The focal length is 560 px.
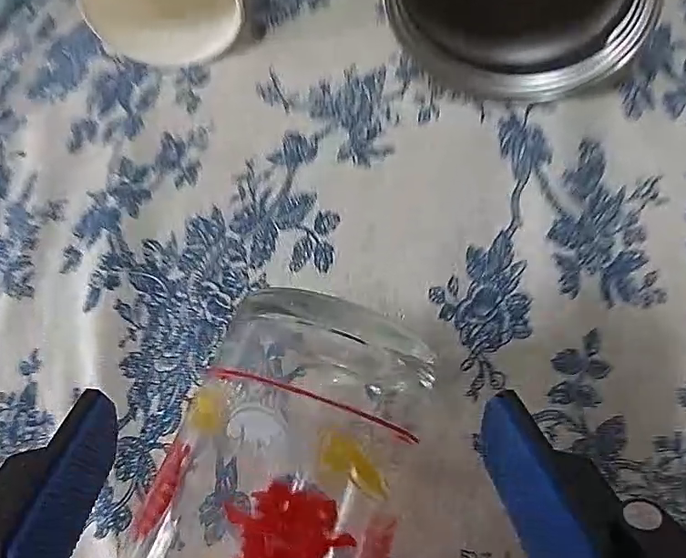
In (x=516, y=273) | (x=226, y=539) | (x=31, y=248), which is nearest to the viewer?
(x=226, y=539)

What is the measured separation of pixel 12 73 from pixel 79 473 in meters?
0.268

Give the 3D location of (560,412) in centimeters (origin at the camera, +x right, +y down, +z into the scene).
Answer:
(6.4, 3.9, 15.2)

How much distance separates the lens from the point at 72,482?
9.0cm

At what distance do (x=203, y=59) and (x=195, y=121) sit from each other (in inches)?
1.34

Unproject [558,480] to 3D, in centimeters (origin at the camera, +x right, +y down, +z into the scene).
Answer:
(3.8, 3.5, 8.9)

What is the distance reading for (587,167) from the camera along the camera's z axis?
0.582ft

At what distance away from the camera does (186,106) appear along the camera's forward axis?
8.78 inches

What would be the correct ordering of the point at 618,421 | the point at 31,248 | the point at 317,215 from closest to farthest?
the point at 618,421
the point at 317,215
the point at 31,248

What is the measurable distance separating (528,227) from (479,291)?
0.027 metres

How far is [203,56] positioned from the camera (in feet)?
0.747

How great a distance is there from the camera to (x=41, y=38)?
27.1cm

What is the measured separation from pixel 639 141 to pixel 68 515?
0.202m

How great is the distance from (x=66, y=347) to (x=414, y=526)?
0.138 m

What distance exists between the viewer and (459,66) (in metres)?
0.188

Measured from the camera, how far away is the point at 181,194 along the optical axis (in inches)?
8.11

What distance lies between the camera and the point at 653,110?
0.180m

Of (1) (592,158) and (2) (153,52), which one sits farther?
(2) (153,52)

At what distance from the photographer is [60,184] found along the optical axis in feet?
0.729

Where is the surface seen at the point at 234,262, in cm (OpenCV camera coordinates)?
(-3.7, -0.6, 19.1)

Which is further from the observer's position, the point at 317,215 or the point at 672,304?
the point at 317,215

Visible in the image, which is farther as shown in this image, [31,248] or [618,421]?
[31,248]

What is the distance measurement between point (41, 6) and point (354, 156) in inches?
9.72
